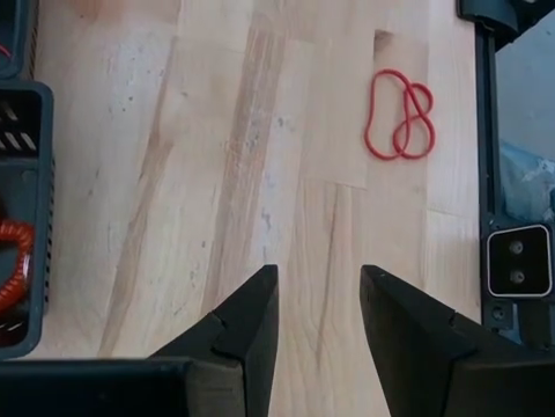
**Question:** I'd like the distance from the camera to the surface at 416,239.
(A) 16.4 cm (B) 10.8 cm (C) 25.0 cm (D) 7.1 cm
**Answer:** (C)

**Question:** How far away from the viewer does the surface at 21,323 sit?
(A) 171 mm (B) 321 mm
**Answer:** (A)

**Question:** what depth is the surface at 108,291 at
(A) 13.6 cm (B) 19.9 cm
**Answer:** (B)

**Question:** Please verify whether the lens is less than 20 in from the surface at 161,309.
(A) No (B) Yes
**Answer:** (B)

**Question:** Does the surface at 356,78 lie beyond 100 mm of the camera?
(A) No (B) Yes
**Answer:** (B)

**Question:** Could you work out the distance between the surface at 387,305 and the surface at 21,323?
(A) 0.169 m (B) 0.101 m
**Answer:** (A)

